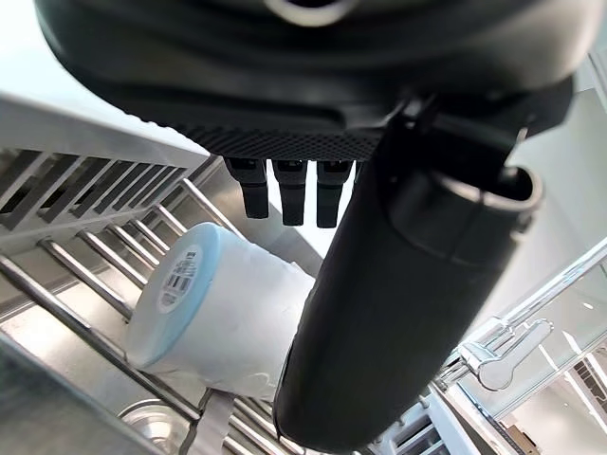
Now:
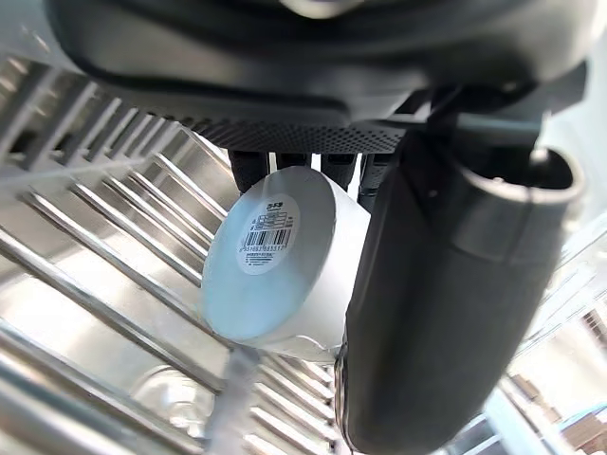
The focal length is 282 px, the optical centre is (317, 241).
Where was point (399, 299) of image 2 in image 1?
on the gripper
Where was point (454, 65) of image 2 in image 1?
on the gripper
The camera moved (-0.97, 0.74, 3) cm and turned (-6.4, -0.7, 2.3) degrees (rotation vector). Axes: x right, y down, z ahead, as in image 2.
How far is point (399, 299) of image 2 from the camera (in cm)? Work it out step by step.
Same point in image 1: it moves with the camera, so can't triangulate
Estimated depth ≈ 5.0 cm
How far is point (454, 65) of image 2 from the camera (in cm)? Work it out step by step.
Same point in image 1: it moves with the camera, so can't triangulate
Estimated depth ≈ 4.2 cm
